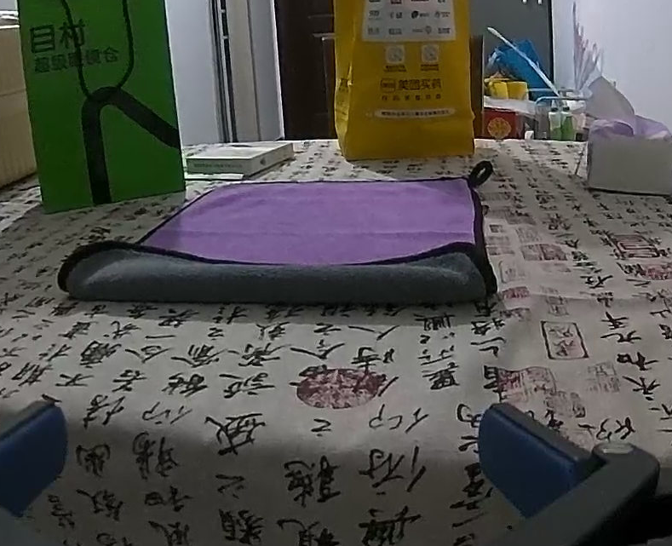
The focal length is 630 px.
For this image, determine the depth of the surface at <110, 403>. Report lengths in cm. Format: JSON
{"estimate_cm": 30.1}

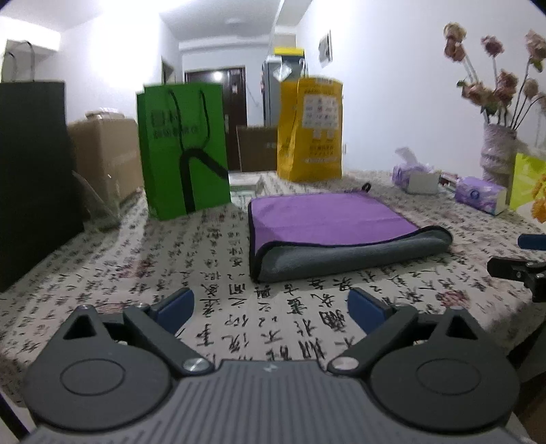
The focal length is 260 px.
For this image, determine the depth of the surface at <316, 213>. Report lengths in cm. Format: JSON
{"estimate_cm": 47.4}

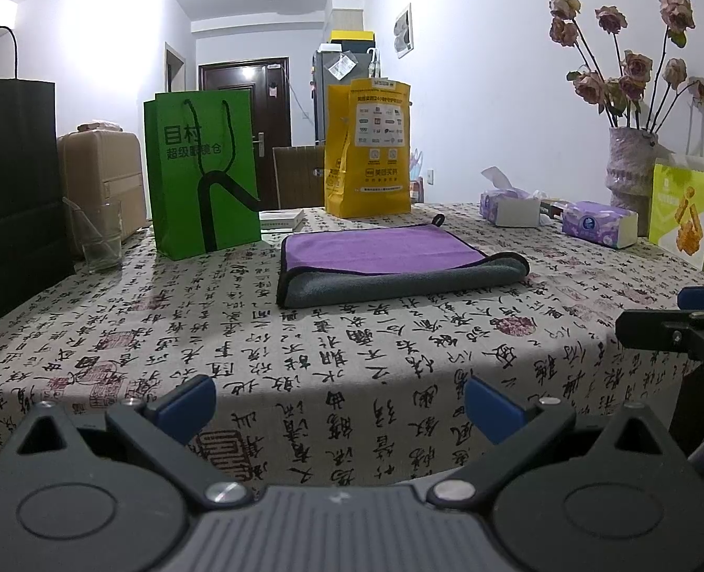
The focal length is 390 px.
For this image, determine the depth of the surface at <178, 114>. Report lengths in cm. Format: JSON
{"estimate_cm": 53.3}

